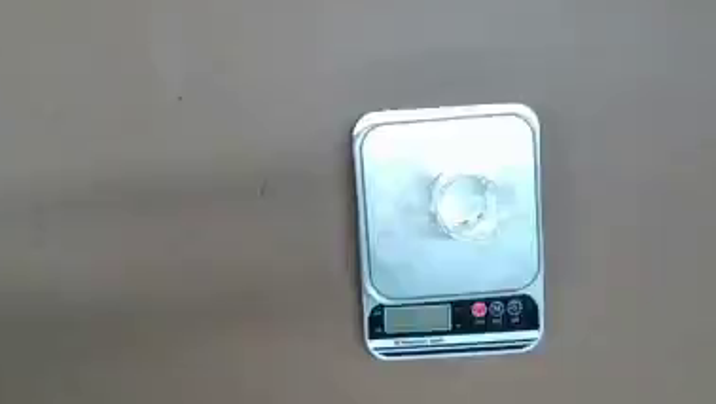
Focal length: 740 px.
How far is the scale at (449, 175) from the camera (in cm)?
60.2
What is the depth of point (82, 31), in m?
0.587
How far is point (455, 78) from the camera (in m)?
0.589
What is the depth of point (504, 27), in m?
0.584
